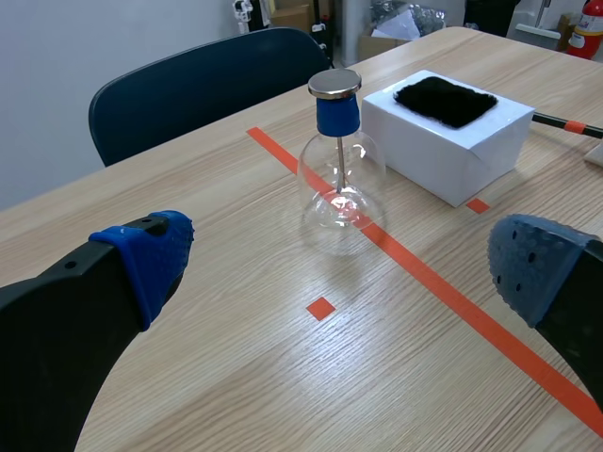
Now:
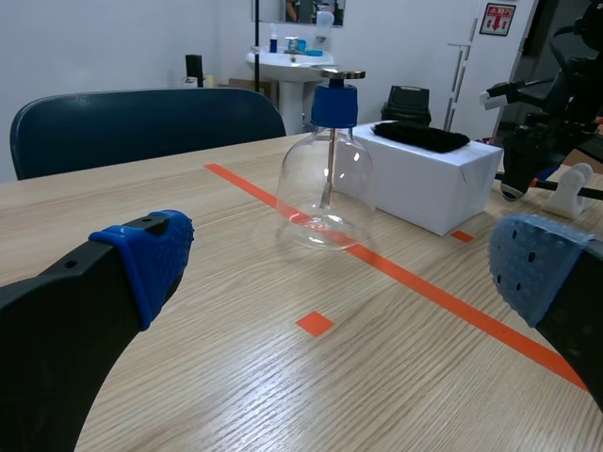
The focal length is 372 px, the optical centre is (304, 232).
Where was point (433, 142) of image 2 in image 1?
[451, 115]
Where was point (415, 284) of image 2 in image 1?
[413, 267]
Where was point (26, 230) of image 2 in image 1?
[117, 223]
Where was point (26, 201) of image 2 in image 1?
[113, 192]
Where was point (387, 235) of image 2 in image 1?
[403, 209]
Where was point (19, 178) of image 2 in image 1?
[105, 165]
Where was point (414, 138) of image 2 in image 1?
[433, 109]
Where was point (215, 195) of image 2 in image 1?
[255, 170]
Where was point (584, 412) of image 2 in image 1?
[516, 393]
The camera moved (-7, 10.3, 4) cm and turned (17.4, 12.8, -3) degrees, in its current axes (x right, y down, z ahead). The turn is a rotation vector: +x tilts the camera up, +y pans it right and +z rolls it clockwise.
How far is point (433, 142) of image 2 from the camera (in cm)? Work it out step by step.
Same point in image 1: (451, 115)
Lens distortion: small
Corrected for the turn = (451, 115) rotated by (-17.4, -12.8, 3) degrees = (359, 240)
Parallax in y = 240 − 142 = 98 px
Pixels from centre = 240 − 232 = 8 px
Depth = (focal length × move down − pixels from centre × move ahead) / parallax = (372 × 10.3 − 8 × 4) / 98 = (3831.6 − 32) / 98 = 3799.6 / 98 = 38.8 cm
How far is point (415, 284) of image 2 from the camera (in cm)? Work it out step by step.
Same point in image 1: (413, 267)
Lens distortion: small
Corrected for the turn = (413, 267) rotated by (-17.4, -12.8, 3) degrees = (326, 388)
Parallax in y = 388 − 284 = 104 px
Pixels from centre = 388 − 232 = 156 px
Depth = (focal length × move down − pixels from centre × move ahead) / parallax = (372 × 10.3 − 156 × 4) / 104 = (3831.6 − 624) / 104 = 3207.6 / 104 = 30.8 cm
